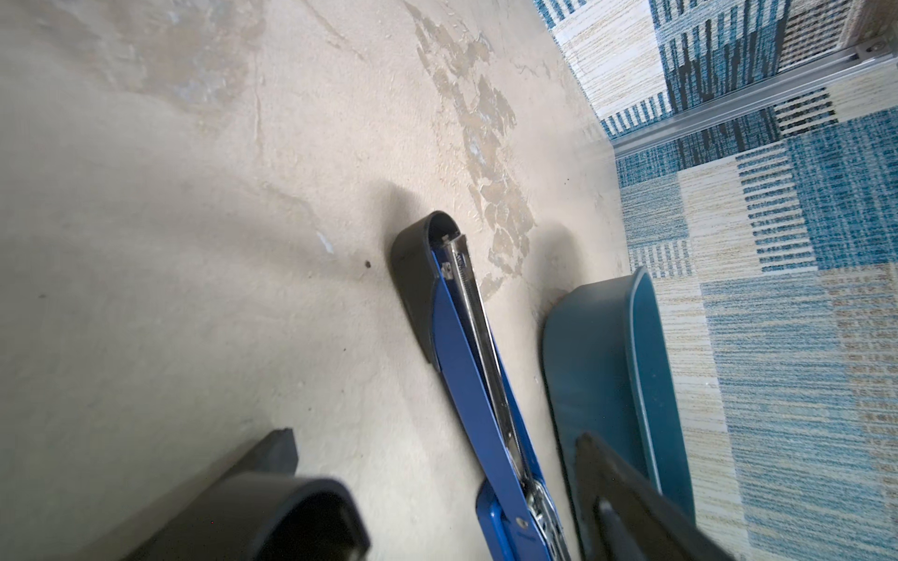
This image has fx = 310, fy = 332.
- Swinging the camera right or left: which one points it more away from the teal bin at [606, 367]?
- left
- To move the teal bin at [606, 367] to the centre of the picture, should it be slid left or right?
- left
